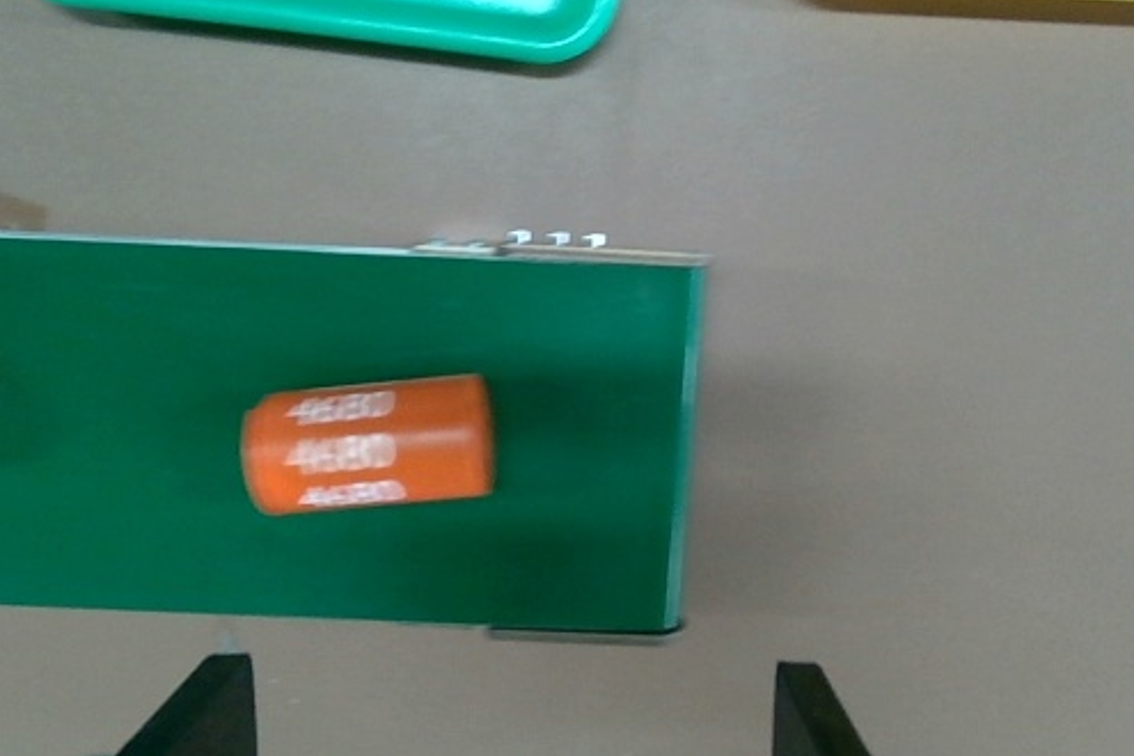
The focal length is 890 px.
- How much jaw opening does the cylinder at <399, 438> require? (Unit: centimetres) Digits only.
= 4.2
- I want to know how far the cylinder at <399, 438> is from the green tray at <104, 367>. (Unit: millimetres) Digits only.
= 130
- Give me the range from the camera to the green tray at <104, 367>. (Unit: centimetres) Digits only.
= 34.1
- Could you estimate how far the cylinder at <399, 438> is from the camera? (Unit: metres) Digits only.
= 0.305
